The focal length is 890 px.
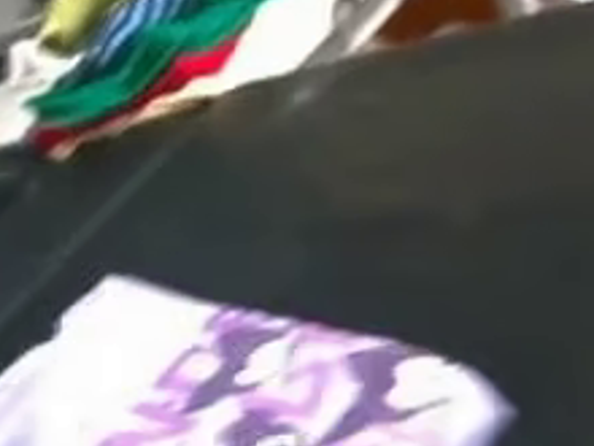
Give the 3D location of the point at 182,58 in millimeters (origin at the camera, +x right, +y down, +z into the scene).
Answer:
(-98, -144, 805)

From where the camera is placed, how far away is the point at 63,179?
0.840 metres

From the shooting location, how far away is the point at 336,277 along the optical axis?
44.3 centimetres

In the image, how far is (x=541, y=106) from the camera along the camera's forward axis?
468 mm

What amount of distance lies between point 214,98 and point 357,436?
0.530 metres

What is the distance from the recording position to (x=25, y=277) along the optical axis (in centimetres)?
67.9

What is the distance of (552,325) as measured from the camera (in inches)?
12.96

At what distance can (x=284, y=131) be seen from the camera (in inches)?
25.18

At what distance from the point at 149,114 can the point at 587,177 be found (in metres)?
0.521

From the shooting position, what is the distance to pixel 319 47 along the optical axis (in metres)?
0.842

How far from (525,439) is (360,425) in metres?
0.056

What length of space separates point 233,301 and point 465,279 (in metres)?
0.146

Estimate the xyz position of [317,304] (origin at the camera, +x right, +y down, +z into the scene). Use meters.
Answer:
(0.011, 0.040, 0.434)

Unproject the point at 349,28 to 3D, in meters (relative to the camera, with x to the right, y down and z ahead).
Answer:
(0.054, -0.190, 0.879)

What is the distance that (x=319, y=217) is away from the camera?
0.503m

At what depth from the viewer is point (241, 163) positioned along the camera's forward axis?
25.05 inches

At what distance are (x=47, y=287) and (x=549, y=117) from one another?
37.0 centimetres
